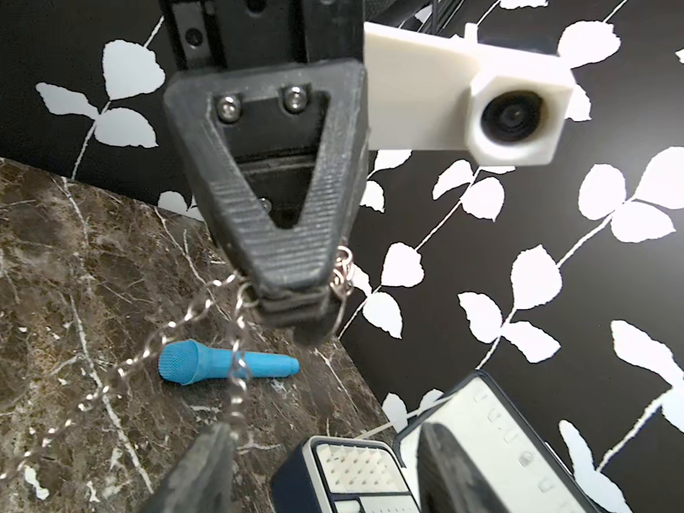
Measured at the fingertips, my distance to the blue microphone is 0.408 m.
